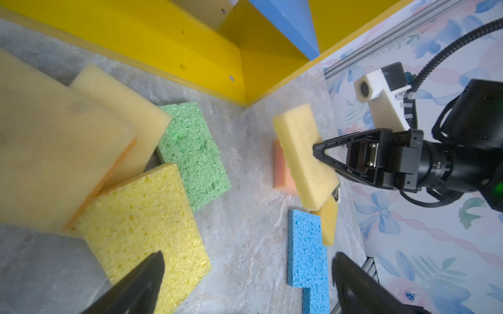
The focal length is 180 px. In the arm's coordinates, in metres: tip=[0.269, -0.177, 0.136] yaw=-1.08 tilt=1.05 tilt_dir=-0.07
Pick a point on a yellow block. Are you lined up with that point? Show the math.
Yellow block: pixel (93, 83)
Where the gripper would land if lowered vertically: (172, 251)
Gap right in the picture ≈ -0.084 m
Gap up in the picture ≈ 0.119 m
Picture right, in the arm's axes = (cos(yaw), sin(yaw)) = (cos(-1.08), sin(-1.08)) = (0.471, -0.882)
Picture up, in the arm's axes = (-sin(yaw), cos(yaw)) = (0.882, 0.471)
Move = gap right * picture right + gap up * picture up = -0.084 * (0.471, -0.882) + 0.119 * (0.882, 0.471) = (0.065, 0.130) m
Goal = tip + move = (0.269, -0.177) + (0.065, 0.130) = (0.334, -0.047) m
Distance to move = sqrt(0.065^2 + 0.130^2) = 0.145 m
Lined up (within 0.02 m)? 0.145 >= 0.02, so no
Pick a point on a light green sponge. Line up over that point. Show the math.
Light green sponge: pixel (187, 147)
Where the gripper would land if lowered vertically: (172, 251)
Gap right in the picture ≈ 0.007 m
Gap up in the picture ≈ 0.102 m
Picture right, in the arm's axes = (cos(yaw), sin(yaw)) = (cos(-1.08), sin(-1.08)) = (0.471, -0.882)
Picture up, in the arm's axes = (-sin(yaw), cos(yaw)) = (0.882, 0.471)
Move = gap right * picture right + gap up * picture up = 0.007 * (0.471, -0.882) + 0.102 * (0.882, 0.471) = (0.093, 0.042) m
Goal = tip + move = (0.269, -0.177) + (0.093, 0.042) = (0.362, -0.135) m
Distance to move = sqrt(0.093^2 + 0.042^2) = 0.102 m
Lined up before the move (within 0.02 m)? 0.102 >= 0.02, so no
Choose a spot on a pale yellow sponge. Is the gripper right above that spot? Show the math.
Pale yellow sponge: pixel (138, 220)
Where the gripper would land if lowered vertically: (172, 251)
Gap right in the picture ≈ -0.034 m
Gap up in the picture ≈ 0.024 m
Picture right, in the arm's axes = (cos(yaw), sin(yaw)) = (cos(-1.08), sin(-1.08)) = (0.471, -0.882)
Picture up, in the arm's axes = (-sin(yaw), cos(yaw)) = (0.882, 0.471)
Move = gap right * picture right + gap up * picture up = -0.034 * (0.471, -0.882) + 0.024 * (0.882, 0.471) = (0.005, 0.041) m
Goal = tip + move = (0.269, -0.177) + (0.005, 0.041) = (0.274, -0.136) m
Distance to move = sqrt(0.005^2 + 0.041^2) = 0.041 m
Lined up (within 0.02 m)? 0.041 >= 0.02, so no
